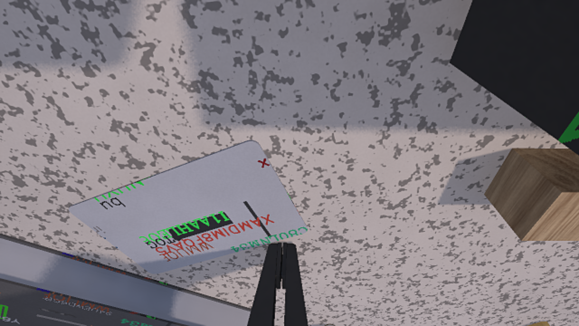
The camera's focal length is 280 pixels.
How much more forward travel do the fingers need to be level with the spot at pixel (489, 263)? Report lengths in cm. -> 0.5 centimeters along the approach axis.
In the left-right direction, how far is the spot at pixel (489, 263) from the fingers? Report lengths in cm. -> About 10.7 centimeters right, I think.
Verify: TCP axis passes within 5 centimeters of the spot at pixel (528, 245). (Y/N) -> N.
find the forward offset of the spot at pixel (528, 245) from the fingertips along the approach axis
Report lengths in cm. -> 0.6 centimeters ahead.
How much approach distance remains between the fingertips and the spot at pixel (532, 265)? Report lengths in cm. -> 0.6 centimeters.
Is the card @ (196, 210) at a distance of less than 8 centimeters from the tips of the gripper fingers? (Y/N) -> Y.
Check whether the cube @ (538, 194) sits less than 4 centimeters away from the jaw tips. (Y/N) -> N.
